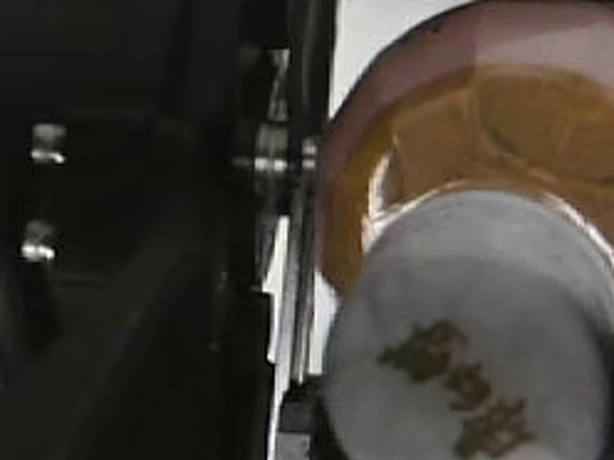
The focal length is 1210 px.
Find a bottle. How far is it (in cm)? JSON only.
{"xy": [526, 127], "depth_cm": 16.2}
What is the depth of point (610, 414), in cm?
11.7
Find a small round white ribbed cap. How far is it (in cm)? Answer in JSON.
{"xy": [469, 349], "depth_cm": 11.9}
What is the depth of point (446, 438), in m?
0.121
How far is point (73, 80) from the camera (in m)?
0.163
